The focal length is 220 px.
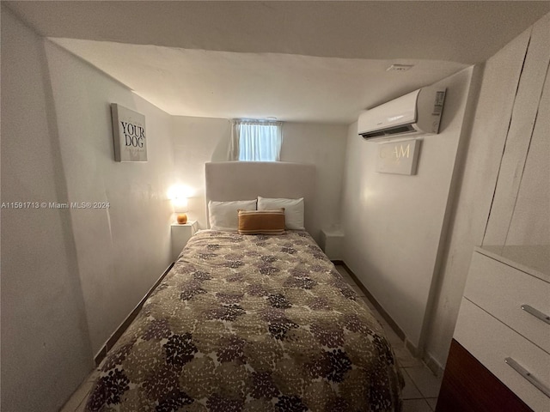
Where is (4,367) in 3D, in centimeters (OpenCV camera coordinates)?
(-119, 71, 96)

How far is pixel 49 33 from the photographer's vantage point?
1.06 m

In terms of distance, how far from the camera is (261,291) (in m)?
1.46

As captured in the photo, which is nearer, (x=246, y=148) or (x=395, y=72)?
(x=395, y=72)

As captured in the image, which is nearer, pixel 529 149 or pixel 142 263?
pixel 529 149

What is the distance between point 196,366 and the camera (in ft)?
3.29

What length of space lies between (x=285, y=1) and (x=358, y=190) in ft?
7.32

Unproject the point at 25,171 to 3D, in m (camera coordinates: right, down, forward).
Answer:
(-1.17, -0.16, 1.03)

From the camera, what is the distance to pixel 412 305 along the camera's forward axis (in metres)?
1.75

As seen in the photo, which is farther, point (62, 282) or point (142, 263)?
point (142, 263)

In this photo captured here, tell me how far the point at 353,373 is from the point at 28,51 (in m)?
2.17

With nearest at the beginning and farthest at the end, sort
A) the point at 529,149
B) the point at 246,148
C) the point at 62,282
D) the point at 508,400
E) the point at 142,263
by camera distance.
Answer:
the point at 508,400 < the point at 529,149 < the point at 62,282 < the point at 142,263 < the point at 246,148

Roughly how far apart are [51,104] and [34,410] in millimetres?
1574

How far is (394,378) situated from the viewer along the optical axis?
1.12m

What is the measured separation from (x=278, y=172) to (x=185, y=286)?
1963 mm

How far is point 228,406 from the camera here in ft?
3.24

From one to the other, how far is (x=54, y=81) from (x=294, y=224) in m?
2.32

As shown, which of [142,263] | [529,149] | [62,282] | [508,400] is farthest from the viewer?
[142,263]

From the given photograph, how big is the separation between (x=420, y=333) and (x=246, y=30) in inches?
88.0

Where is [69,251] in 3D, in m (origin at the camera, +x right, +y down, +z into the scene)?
(-1.22, 0.27, 1.30)

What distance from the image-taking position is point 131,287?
1982 millimetres

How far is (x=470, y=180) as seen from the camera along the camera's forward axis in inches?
52.7

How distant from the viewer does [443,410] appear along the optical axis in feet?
3.46
